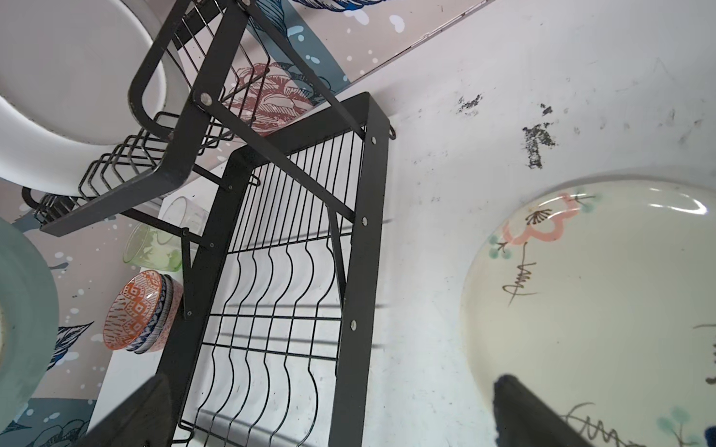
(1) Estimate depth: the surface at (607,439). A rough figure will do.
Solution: 22 centimeters
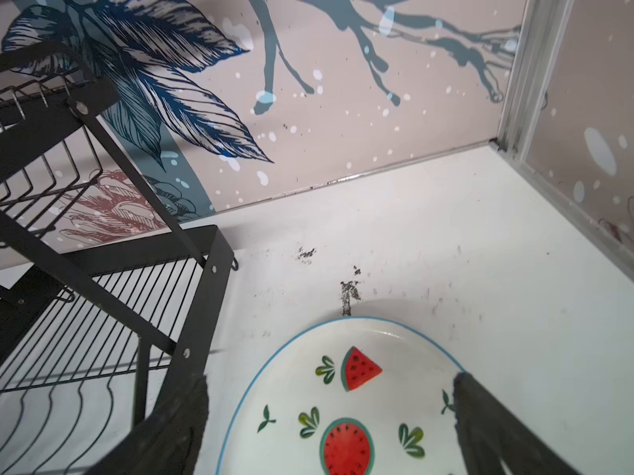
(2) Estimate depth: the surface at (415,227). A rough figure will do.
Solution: 37 centimeters
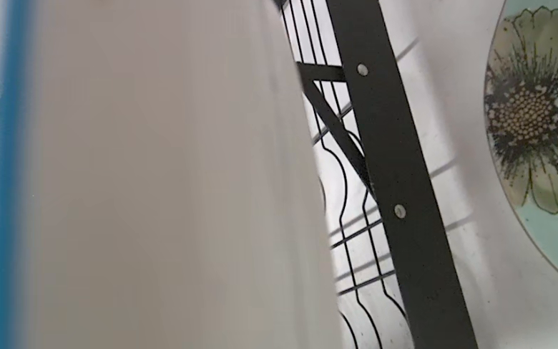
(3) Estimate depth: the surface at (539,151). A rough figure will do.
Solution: 25 centimeters
